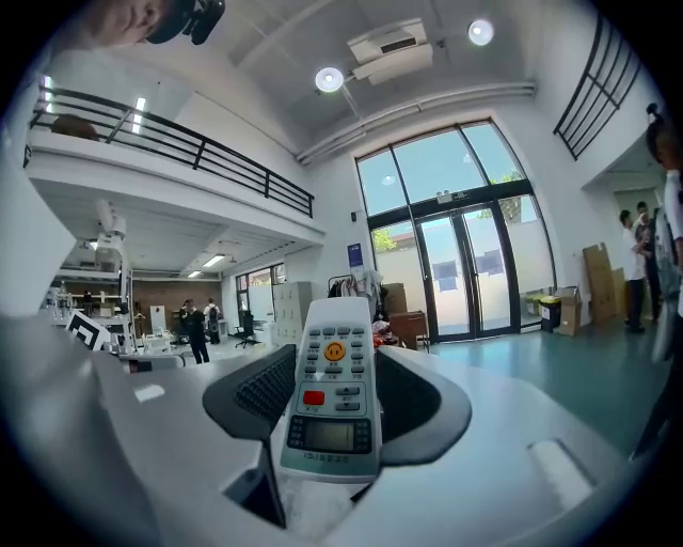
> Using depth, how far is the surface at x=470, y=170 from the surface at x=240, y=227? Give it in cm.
407.5cm.
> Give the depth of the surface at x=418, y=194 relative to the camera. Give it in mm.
2778mm.
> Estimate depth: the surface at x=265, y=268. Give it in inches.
192.0in.
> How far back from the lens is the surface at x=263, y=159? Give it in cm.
264.9cm.
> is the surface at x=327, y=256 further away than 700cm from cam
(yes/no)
No.
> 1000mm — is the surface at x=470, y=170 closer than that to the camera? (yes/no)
No.
